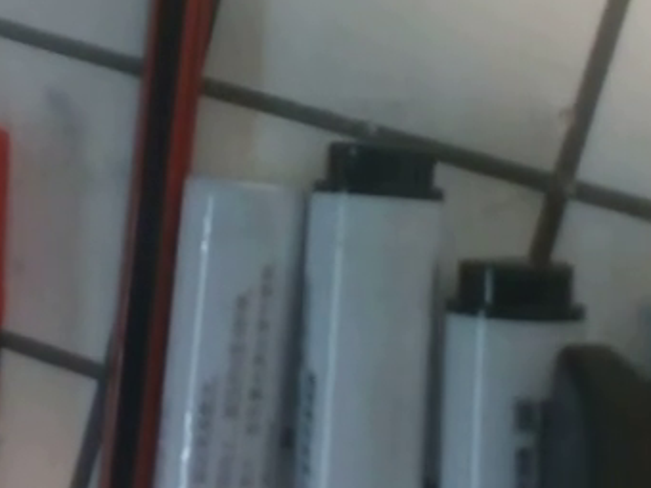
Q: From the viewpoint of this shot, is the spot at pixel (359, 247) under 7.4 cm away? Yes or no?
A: No
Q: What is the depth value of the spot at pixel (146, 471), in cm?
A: 14.8 cm
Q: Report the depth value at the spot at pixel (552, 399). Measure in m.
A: 0.116 m
